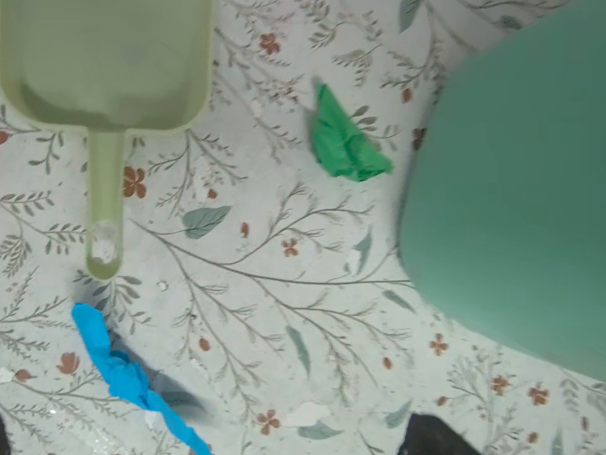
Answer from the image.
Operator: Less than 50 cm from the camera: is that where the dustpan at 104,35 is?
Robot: yes
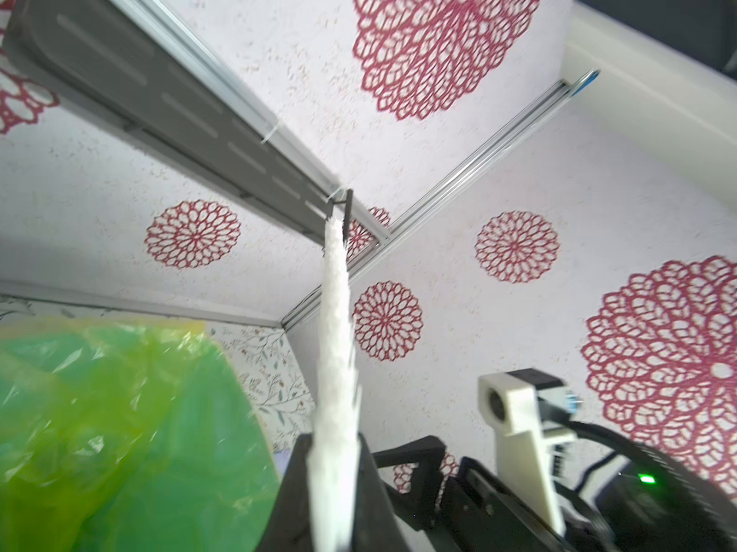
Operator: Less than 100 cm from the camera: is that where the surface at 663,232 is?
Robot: yes
